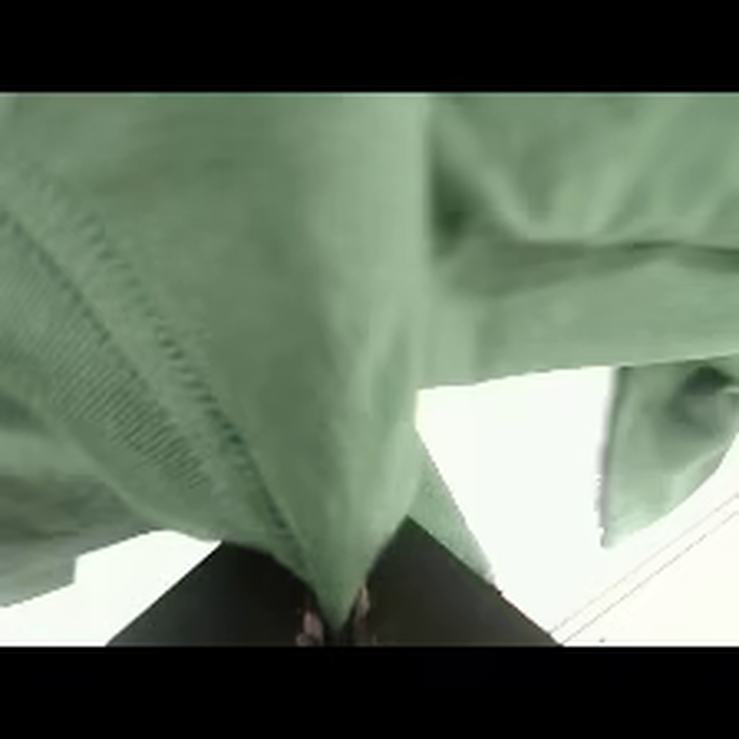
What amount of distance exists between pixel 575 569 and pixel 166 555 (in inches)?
8.27

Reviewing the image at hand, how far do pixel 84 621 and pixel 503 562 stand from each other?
17.5cm

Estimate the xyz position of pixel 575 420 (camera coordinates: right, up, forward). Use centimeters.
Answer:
(9.3, -1.5, 31.8)

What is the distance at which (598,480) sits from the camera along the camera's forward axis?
343mm

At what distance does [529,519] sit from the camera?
32.7 cm

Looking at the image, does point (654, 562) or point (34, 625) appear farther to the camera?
point (654, 562)

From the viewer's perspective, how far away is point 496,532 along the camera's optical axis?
0.32 meters

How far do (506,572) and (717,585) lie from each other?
19.7 cm

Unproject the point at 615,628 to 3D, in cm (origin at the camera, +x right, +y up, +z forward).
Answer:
(13.8, -12.6, 40.4)

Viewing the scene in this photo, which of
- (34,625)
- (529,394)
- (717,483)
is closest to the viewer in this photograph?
(34,625)

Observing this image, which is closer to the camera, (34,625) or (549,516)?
(34,625)

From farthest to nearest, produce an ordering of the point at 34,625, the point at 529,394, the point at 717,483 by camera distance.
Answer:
the point at 717,483
the point at 529,394
the point at 34,625

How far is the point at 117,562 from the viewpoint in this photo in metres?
0.22

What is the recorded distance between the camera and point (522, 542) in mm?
330

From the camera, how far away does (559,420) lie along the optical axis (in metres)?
0.31

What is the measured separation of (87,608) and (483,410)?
147 mm

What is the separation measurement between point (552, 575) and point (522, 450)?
0.08 m

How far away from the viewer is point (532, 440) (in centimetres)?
30.8

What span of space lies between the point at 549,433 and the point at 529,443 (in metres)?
0.01

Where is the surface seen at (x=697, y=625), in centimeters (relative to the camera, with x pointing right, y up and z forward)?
(20.5, -14.2, 46.1)

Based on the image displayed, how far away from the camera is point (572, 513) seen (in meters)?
0.34

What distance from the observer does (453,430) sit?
27.9cm
